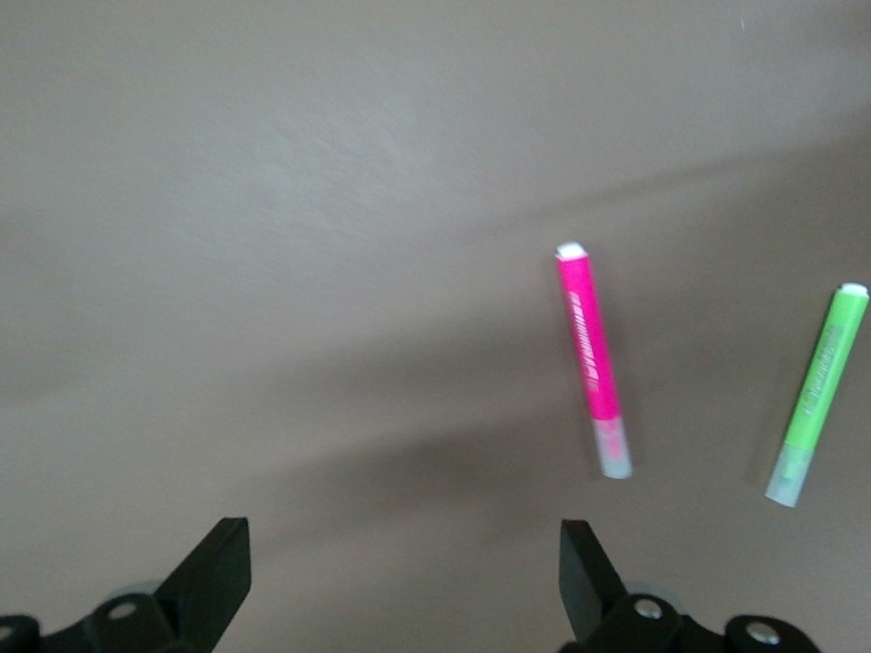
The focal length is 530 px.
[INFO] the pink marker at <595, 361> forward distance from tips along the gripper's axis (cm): 12
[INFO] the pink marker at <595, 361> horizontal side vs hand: right
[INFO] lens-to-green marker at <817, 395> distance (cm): 29
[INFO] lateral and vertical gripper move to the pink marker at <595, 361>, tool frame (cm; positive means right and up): (9, 4)
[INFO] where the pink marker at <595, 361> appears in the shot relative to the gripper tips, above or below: above
